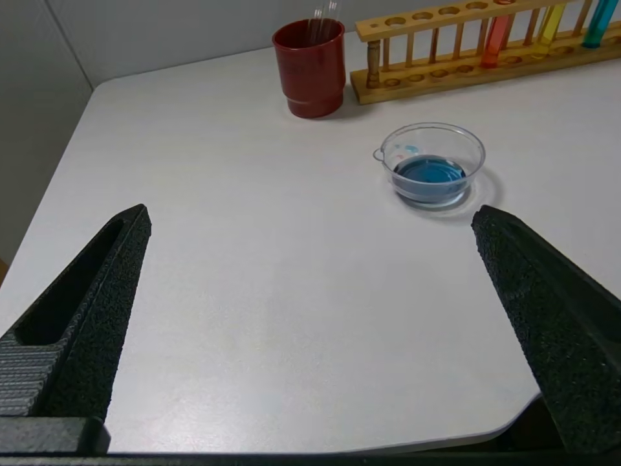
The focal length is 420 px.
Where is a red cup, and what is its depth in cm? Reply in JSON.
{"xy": [312, 63], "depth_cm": 45.5}
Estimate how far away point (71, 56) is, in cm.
67.1
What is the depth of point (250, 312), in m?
0.33
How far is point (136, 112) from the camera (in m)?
0.59
